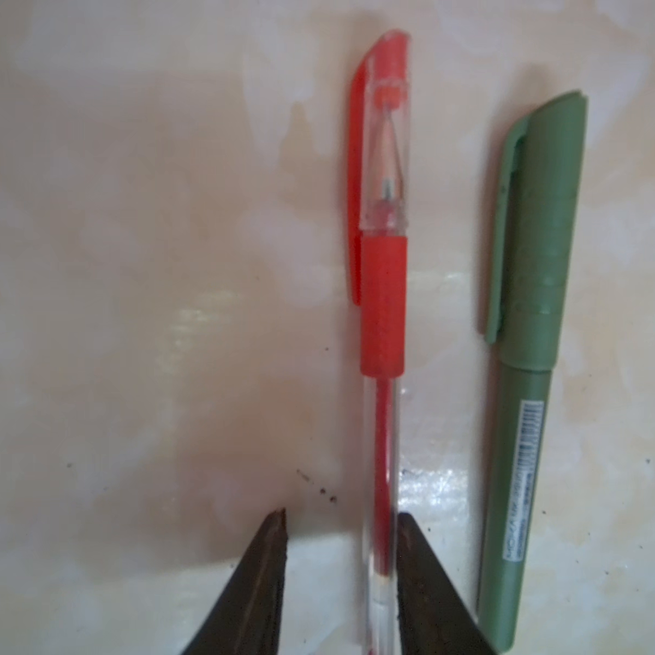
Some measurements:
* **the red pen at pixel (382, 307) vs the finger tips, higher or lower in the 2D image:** Higher
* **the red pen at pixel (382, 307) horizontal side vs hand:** Right
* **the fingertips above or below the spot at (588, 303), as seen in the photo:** Below
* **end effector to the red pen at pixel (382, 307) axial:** 0.012 m
